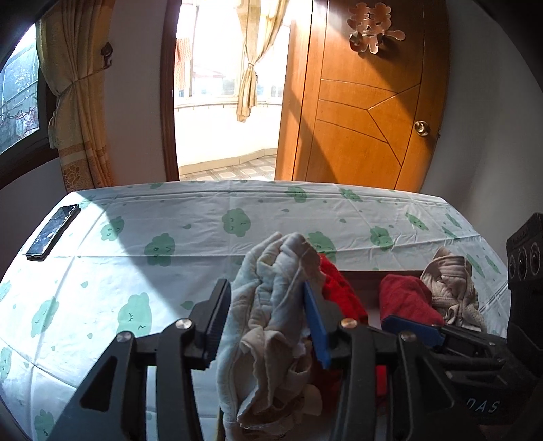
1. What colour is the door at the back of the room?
Orange-brown
2. Find how much deeper the point at (x=378, y=185) is than the point at (x=235, y=338) in this image. Give it in m. Answer in JSON.
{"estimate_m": 0.741}
3. How far is the point at (x=306, y=108) away from the spot at pixel (x=271, y=322) (m)? Answer in JSON.
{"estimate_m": 1.197}
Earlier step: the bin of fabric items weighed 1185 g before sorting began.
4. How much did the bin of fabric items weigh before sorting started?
1185 g
5. Depth to the point at (x=417, y=246), please. Give it in m. Answer in JSON.
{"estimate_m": 0.295}
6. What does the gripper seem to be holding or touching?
A bundled piece of whitish cloth
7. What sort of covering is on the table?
The table has a white covering with a pattern of green flower shapes and pale lines.
